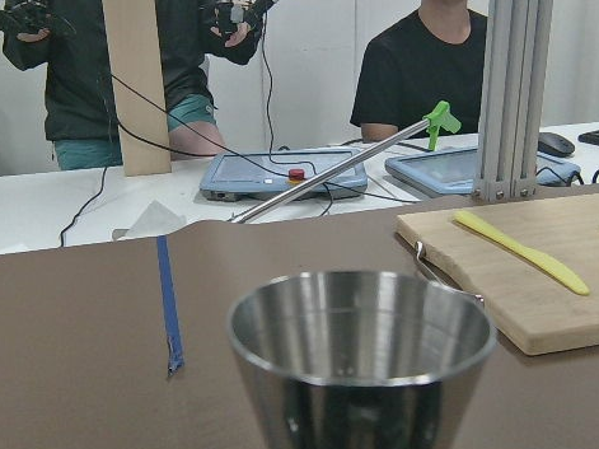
Q: What's the depth of pixel (196, 352) in this frame?
A) 419 millimetres
B) 657 millimetres
A: A
Q: What's the extra depth of pixel (188, 211) beyond pixel (576, 403)?
A) 636 millimetres
B) 328 millimetres
C) 2389 millimetres
D) 1233 millimetres
A: A
Q: Say the depth of pixel (266, 183).
A) 541 millimetres
B) 1024 millimetres
A: B
Q: How much distance separates the camera from pixel (75, 15)?
A) 1405 millimetres
B) 803 millimetres
A: A
Q: Next: pixel (157, 295) or pixel (185, 69), which is closer to the camera?
A) pixel (185, 69)
B) pixel (157, 295)
A: B
Q: dist pixel (75, 15) to pixel (188, 211)?
A) 1916 millimetres
B) 446 millimetres
C) 1178 millimetres
D) 725 millimetres
A: D
